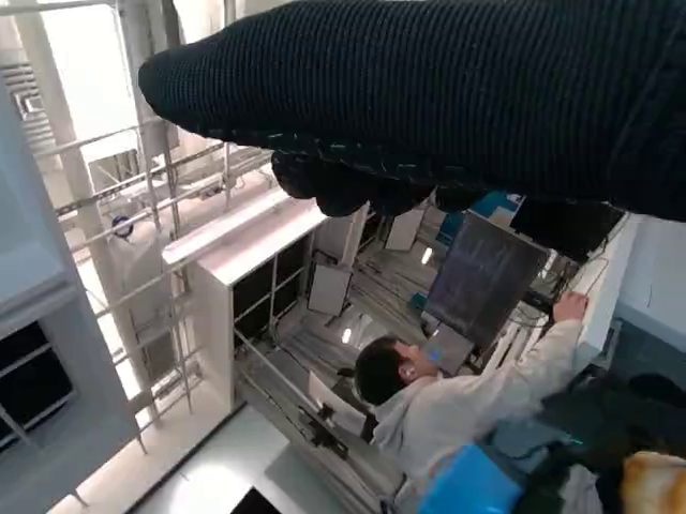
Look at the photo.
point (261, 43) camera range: 7.1 centimeters
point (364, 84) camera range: 6.4 centimeters
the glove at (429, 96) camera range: 6.1 centimeters
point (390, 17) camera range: 6.3 centimeters
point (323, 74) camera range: 6.6 centimeters
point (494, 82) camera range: 5.8 centimeters
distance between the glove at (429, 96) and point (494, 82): 0.9 centimeters
